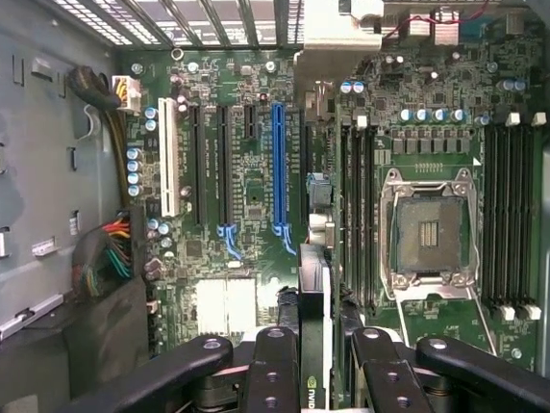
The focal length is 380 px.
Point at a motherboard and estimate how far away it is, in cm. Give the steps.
Position in the image: (422, 148)
Edge pixels: (129, 191), (539, 196)
Size in pixels = √((539 − 129)² + (196 − 191)²) = 410 px
Actual size ≈ 31.5 cm
Depth = focal length × actual size ÷ size in pixels = 380 × 31.5 ÷ 410 = 29.2 cm
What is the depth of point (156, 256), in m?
0.29
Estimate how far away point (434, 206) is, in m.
0.29
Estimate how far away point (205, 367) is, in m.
0.09
